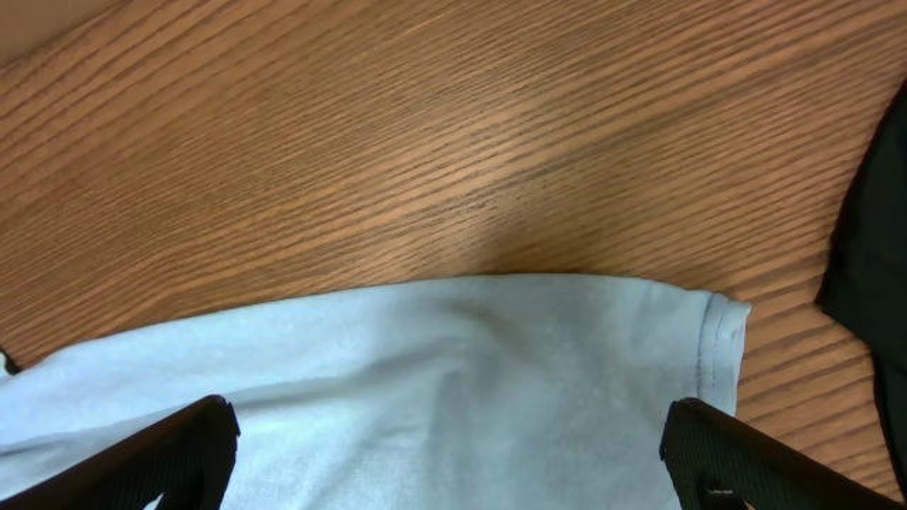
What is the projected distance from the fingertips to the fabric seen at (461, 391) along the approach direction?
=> 4.2 in.
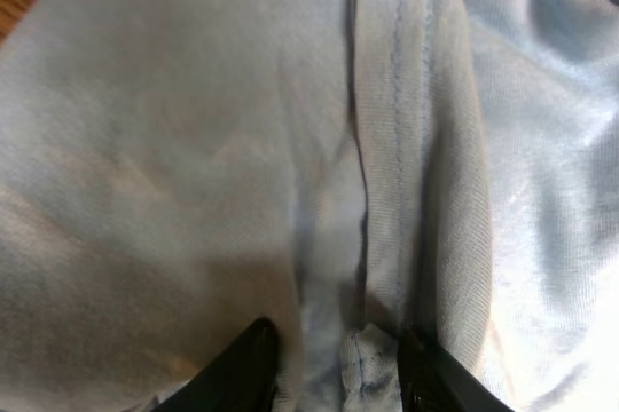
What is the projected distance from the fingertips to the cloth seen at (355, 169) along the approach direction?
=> 0.9 in.
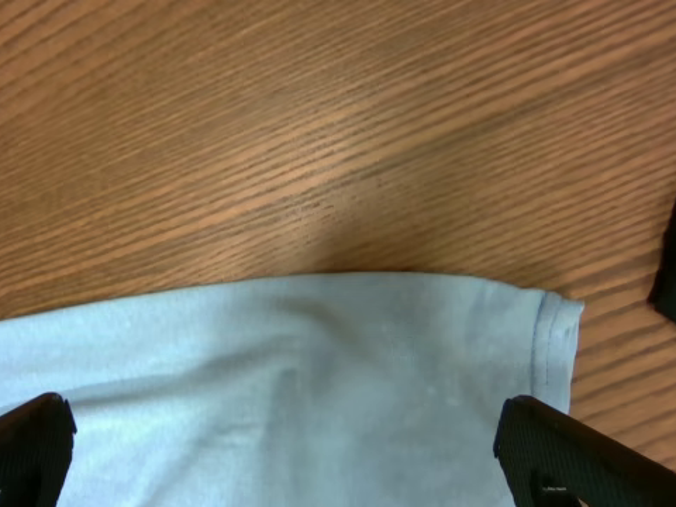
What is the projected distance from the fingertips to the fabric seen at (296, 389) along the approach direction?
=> 4.2 in.
